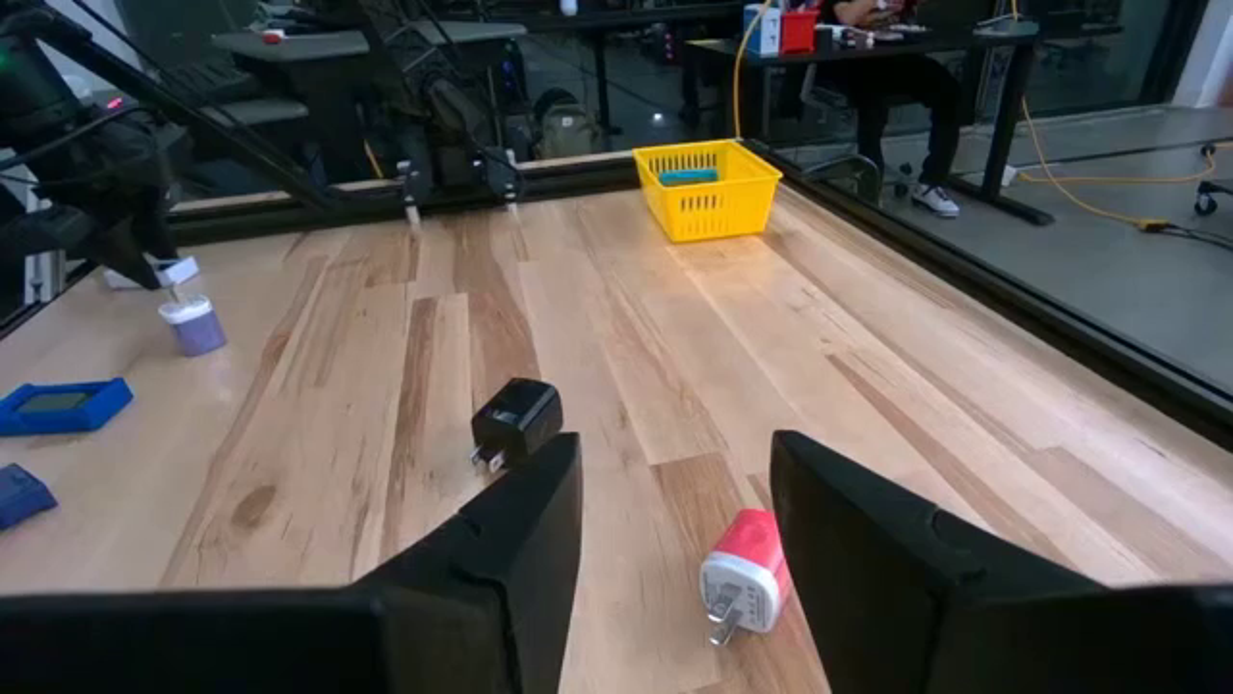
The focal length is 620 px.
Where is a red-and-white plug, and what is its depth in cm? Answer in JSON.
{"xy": [746, 581], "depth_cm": 22.0}
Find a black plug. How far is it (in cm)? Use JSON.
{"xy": [515, 423], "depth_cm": 30.9}
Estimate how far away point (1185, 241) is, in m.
3.02
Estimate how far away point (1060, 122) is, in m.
4.80
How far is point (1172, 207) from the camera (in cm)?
331.1
